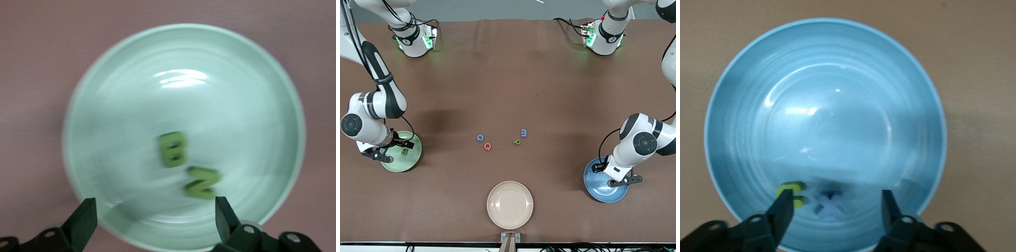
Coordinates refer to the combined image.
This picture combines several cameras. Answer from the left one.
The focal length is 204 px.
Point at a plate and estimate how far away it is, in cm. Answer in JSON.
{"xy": [183, 89], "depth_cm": 17.6}
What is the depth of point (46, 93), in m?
0.178
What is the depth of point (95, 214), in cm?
14.6
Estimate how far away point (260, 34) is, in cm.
17.5
